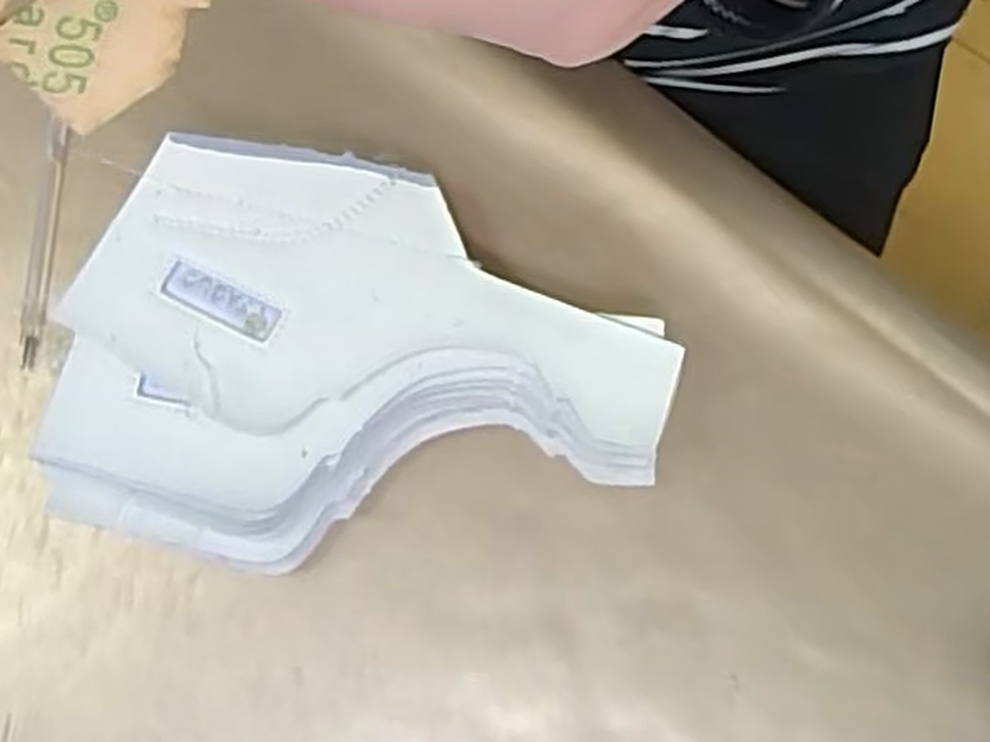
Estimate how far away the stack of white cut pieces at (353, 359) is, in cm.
30.0
